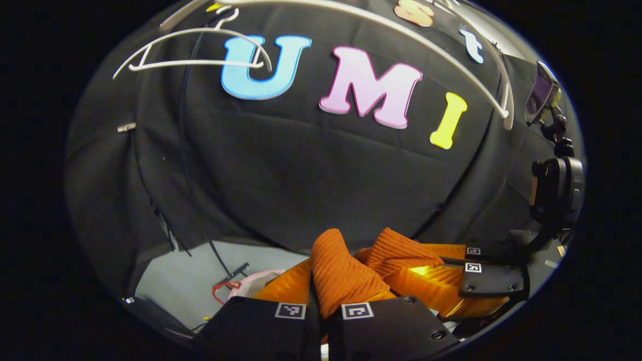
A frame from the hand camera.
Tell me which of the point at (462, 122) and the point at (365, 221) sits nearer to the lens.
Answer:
the point at (462, 122)
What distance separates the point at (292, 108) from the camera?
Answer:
50.0 cm
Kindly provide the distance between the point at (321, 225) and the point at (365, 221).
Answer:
19.7 cm
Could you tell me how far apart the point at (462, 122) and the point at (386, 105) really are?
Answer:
31.5 cm
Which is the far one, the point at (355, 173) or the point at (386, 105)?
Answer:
the point at (355, 173)
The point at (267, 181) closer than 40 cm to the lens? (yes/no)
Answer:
no
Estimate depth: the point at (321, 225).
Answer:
75.8 cm
